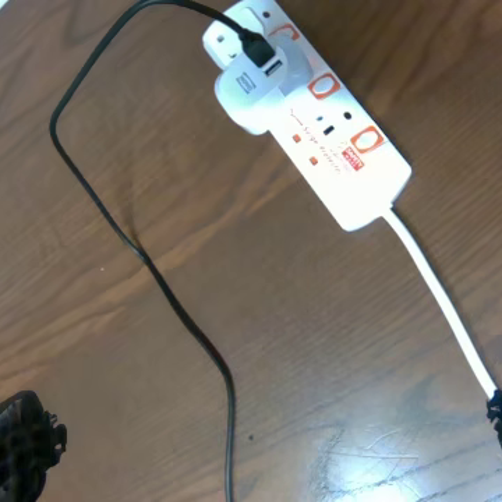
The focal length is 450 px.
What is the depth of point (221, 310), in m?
0.38
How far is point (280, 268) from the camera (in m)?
0.37
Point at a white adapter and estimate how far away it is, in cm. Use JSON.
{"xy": [287, 98], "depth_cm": 32.6}
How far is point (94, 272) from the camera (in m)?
0.42
